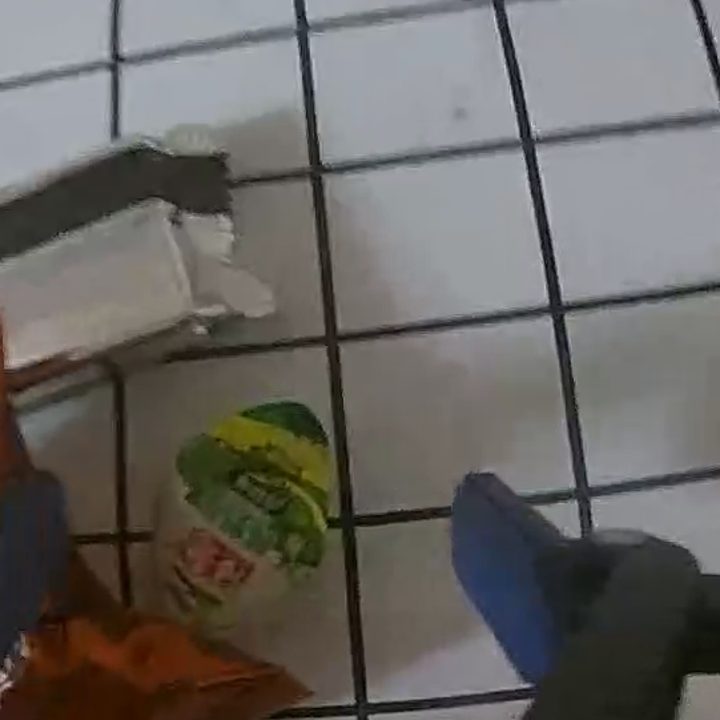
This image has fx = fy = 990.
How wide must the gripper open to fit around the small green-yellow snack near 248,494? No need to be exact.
3 centimeters.
